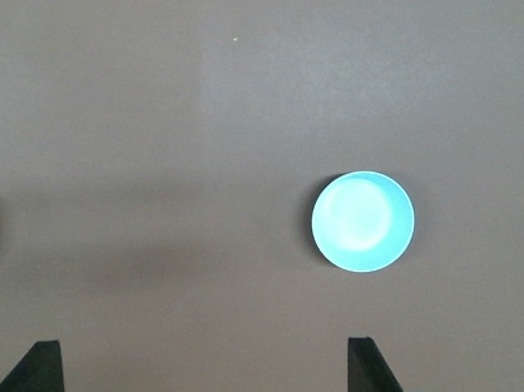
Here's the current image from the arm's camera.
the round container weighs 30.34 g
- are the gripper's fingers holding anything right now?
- no, there's nothing between the fingers.
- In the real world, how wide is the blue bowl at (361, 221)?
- around 122 millimeters
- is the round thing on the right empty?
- yes, looks empty
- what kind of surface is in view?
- a plain greyish-brown surface
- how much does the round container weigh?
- it weighs 30.34 g.
